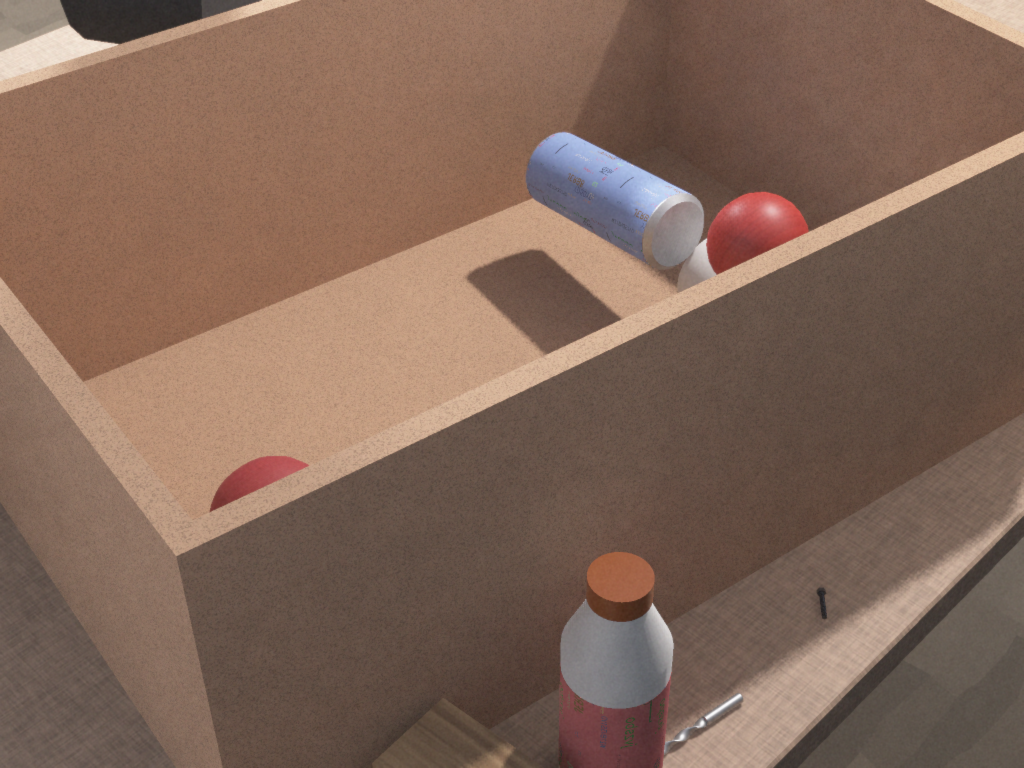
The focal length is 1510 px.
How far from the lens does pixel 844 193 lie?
106.8 cm

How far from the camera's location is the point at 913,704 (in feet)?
5.849

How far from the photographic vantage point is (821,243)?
0.739 metres

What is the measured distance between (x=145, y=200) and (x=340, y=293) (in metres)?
0.169

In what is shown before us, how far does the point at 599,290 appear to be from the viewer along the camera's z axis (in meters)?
1.074

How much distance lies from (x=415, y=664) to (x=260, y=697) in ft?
0.281

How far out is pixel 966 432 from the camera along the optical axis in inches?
37.00

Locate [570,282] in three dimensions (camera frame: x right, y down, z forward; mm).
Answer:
(42, -73, 1082)

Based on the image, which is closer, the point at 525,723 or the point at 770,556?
the point at 525,723

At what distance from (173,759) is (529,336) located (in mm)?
393

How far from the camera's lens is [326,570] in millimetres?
641

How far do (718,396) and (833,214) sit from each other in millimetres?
380

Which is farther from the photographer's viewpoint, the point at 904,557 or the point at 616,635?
the point at 904,557

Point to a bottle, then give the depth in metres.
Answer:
[615, 670], 0.677 metres

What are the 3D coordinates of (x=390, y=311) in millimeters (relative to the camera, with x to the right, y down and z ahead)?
(-85, -51, 1058)

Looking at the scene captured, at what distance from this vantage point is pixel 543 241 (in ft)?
3.679

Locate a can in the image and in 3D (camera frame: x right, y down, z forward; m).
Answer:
[615,200], at (0.068, -0.120, 0.990)

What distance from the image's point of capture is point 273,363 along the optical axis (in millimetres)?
1015

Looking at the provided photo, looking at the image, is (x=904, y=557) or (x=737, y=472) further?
(x=904, y=557)
